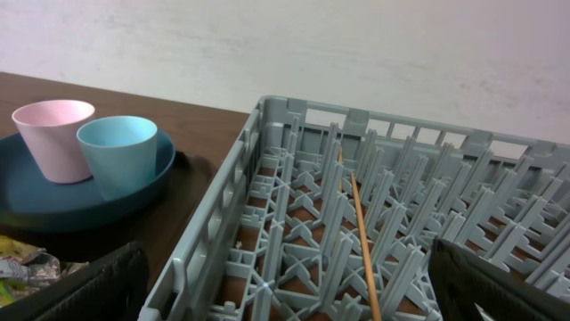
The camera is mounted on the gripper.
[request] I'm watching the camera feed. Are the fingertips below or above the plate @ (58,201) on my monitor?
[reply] Below.
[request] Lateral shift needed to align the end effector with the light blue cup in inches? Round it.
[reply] Left: 6 inches.
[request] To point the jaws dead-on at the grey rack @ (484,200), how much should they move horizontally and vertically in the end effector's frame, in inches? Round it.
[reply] Right: 9 inches and down: 4 inches.
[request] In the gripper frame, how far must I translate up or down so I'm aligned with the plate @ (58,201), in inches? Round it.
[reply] Down: 4 inches.
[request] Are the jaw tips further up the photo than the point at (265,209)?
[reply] No.
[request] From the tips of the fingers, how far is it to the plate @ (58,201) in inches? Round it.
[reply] 13 inches.
